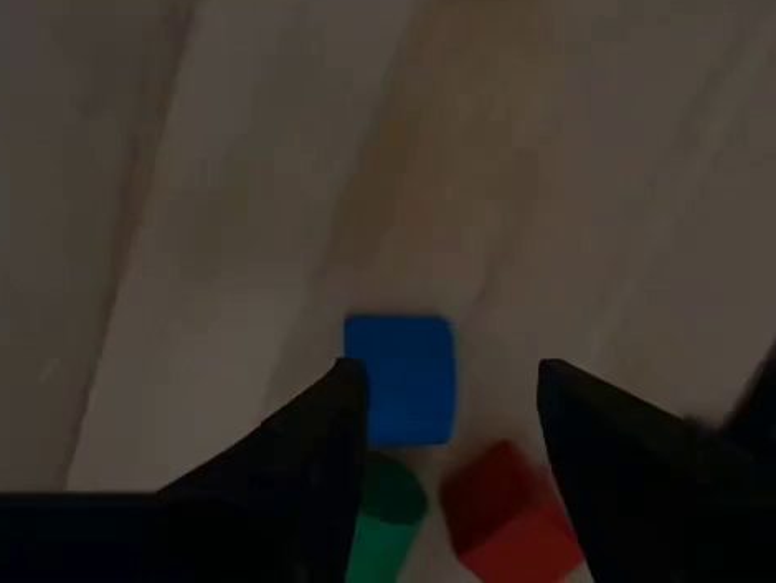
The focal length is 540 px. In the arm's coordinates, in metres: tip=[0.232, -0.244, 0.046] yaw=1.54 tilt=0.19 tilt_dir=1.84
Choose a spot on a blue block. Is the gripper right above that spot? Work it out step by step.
Blue block: pixel (403, 344)
Where the gripper would land: (417, 312)
Gap right in the image ≈ -0.006 m
Gap up in the image ≈ -0.006 m
Image right, in the arm's axes = (cos(yaw), sin(yaw)) = (cos(1.54), sin(1.54)) = (0.031, 1.000)
Image up, in the arm's axes = (-sin(yaw), cos(yaw)) = (-1.000, 0.031)
Move = gap right × image right + gap up × image up = -0.006 × (0.031, 1.000) + (-0.006) × (-1.000, 0.031) = (0.006, -0.006) m
New position = tip + move = (0.232, -0.244) + (0.006, -0.006) = (0.238, -0.250) m
Distance to move = √(0.006² + (-0.006)²) = 0.008 m
Lined up (within 0.02 m)? 0.008 < 0.02, so yes
